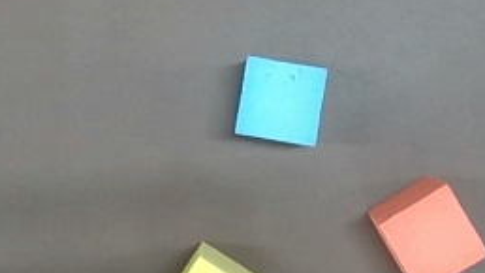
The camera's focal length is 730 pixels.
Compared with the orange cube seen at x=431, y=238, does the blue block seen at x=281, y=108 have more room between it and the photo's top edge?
No.
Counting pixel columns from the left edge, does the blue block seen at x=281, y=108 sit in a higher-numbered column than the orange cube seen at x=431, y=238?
No.
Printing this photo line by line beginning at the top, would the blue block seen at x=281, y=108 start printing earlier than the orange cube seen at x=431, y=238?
Yes.
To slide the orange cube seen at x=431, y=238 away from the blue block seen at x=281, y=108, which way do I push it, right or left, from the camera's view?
Right.
